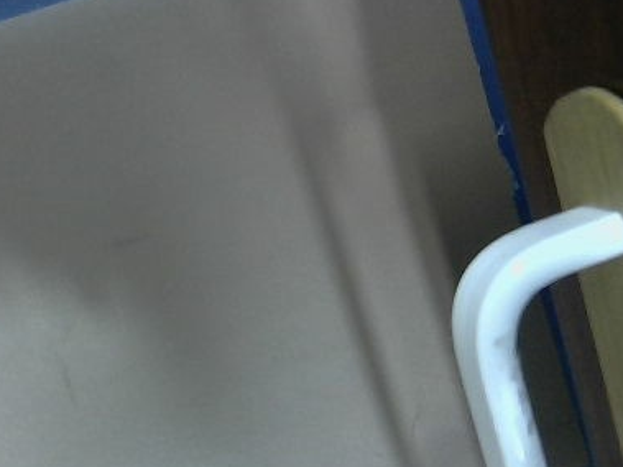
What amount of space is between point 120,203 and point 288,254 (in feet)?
0.202

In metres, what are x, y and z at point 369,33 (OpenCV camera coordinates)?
(0.020, -0.071, 0.272)

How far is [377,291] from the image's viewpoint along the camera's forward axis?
0.283 m

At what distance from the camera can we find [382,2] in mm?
272

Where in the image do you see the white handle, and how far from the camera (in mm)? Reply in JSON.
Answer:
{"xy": [505, 370], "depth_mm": 170}

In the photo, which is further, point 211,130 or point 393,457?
point 393,457

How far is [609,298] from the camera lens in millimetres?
184

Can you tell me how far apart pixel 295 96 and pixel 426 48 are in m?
0.052

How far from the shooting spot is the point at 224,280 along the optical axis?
0.268 metres

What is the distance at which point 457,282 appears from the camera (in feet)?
0.956

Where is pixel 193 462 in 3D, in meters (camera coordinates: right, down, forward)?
(-0.043, 0.083, 0.271)

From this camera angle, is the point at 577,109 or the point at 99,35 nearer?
the point at 577,109

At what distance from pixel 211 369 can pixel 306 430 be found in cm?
4.3

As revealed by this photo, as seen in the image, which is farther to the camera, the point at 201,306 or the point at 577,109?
the point at 201,306

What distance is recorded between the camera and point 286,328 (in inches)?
10.84

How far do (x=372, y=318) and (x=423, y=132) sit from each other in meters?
0.071

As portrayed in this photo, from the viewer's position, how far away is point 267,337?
0.274 metres

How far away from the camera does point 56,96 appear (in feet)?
0.810
